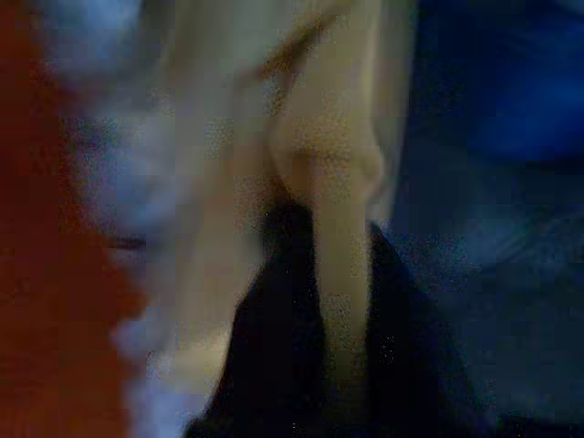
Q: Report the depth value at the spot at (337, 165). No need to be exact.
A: About 6 cm.
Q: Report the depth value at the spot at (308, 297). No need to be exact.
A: About 6 cm.
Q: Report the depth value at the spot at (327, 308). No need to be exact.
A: About 6 cm.
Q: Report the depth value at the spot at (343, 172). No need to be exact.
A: About 6 cm.
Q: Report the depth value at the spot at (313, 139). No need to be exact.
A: About 7 cm.
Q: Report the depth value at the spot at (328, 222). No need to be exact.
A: About 6 cm.
